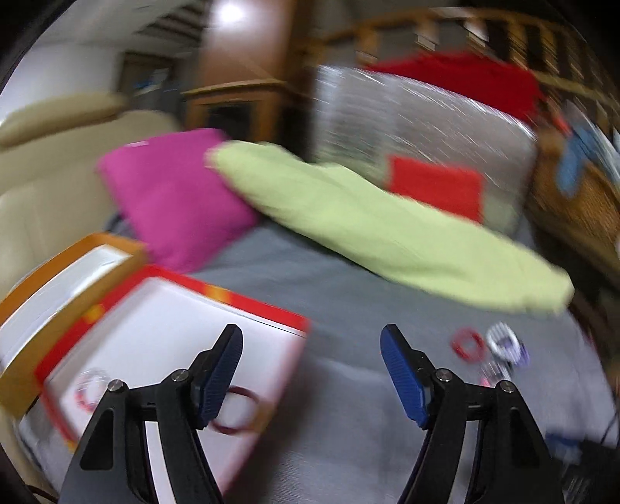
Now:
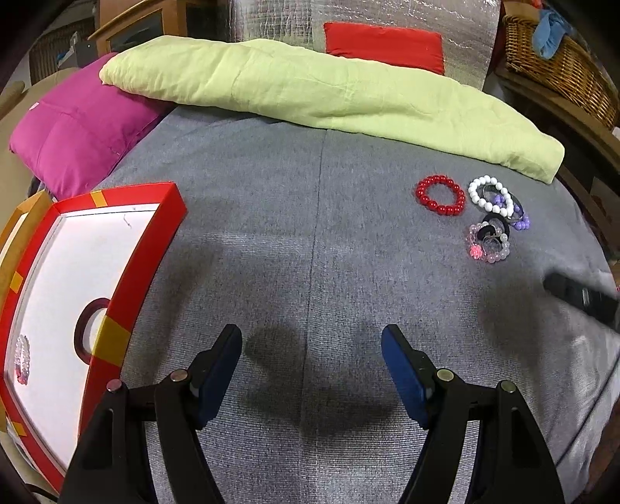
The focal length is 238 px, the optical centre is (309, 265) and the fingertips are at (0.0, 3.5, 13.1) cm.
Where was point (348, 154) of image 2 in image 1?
[410, 310]
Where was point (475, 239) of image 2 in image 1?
[487, 377]
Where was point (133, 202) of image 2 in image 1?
[258, 314]
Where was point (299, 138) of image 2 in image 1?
[377, 290]
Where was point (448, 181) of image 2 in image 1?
[474, 333]
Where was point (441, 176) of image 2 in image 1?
[469, 328]
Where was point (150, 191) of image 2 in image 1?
[281, 315]
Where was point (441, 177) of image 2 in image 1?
[469, 329]
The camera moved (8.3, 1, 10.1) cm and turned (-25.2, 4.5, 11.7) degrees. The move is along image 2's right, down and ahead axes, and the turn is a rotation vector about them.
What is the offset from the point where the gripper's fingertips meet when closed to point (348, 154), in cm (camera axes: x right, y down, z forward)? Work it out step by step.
In image 1: (410, 310)
Lens distortion: too large to triangulate
Depth by eye ~ 24.8 cm
Right of the camera ~ 4.4 cm
Down from the camera ~ -12.7 cm
From the fingertips = (right, down, depth) - fingertips = (4.4, -12.7, 24.8) - (0.0, 3.5, 13.1) = (4.4, -16.2, 11.7) cm
Would the fingertips close on that exact spot? no
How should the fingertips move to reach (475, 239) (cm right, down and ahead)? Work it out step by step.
In image 1: (487, 377)
Lens distortion: too large to triangulate
Depth by eye ~ 17.1 cm
Right of the camera ~ 14.5 cm
Down from the camera ~ -2.3 cm
From the fingertips = (right, down, depth) - fingertips = (14.5, -2.3, 17.1) - (0.0, 3.5, 13.1) = (14.5, -5.8, 4.0) cm
Would the fingertips close on that exact spot? no
